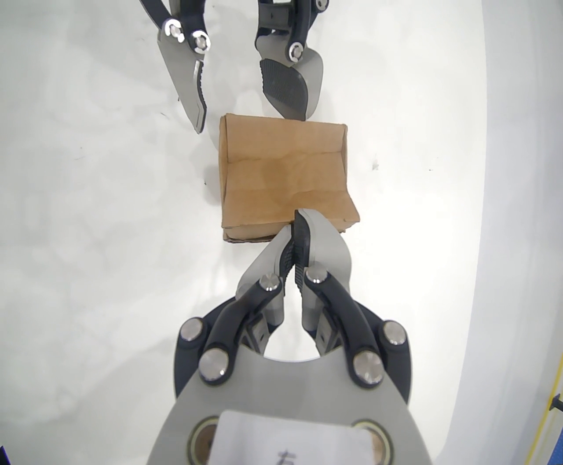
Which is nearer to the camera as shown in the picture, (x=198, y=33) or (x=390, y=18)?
(x=198, y=33)

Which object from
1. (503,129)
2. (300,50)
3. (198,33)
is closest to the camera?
(198,33)

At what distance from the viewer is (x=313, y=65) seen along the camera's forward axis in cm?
12.4

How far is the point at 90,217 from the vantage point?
0.18m

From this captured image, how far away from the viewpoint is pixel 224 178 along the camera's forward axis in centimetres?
12.9

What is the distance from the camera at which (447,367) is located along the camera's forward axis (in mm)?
298

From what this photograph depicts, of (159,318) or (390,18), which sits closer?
(159,318)

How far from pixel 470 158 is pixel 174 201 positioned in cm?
36.9

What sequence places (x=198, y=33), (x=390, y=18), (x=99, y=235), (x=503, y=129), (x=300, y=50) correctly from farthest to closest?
(x=503, y=129) > (x=390, y=18) > (x=99, y=235) > (x=300, y=50) > (x=198, y=33)

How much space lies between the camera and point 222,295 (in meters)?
0.21

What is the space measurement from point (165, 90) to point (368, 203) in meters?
0.24

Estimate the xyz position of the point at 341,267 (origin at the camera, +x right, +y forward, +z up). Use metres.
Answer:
(0.024, 0.094, -0.021)

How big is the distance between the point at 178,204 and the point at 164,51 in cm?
12.8

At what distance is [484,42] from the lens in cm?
28.3

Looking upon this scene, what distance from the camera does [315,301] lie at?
0.08 meters

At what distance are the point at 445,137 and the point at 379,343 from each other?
0.30 metres

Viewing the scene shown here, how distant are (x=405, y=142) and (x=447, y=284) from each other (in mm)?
198

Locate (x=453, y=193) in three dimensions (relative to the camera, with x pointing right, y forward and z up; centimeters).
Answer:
(21.6, 27.7, 3.6)

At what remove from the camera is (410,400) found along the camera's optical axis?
0.28 meters

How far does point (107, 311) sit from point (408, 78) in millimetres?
412

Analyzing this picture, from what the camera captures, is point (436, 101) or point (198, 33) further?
point (436, 101)

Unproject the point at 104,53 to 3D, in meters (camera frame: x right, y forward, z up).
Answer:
(-0.167, 0.170, 0.150)

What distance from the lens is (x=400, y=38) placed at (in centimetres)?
24.5
